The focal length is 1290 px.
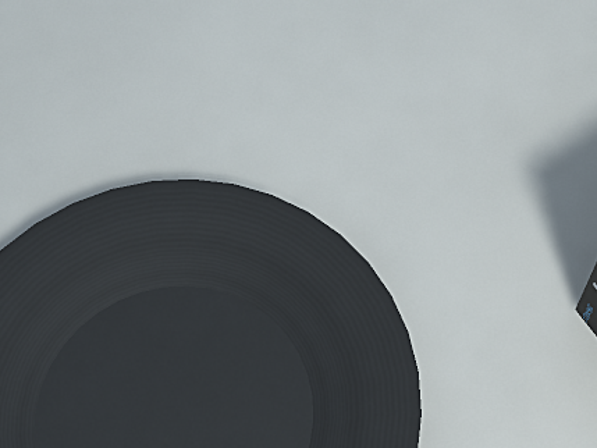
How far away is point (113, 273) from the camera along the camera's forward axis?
465 millimetres

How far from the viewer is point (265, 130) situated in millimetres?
495

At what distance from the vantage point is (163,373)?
0.453m

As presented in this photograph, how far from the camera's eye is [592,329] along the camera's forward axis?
17.92 inches

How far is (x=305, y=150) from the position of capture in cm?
49.1

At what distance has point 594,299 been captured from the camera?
17.22 inches

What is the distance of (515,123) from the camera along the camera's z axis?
0.492m
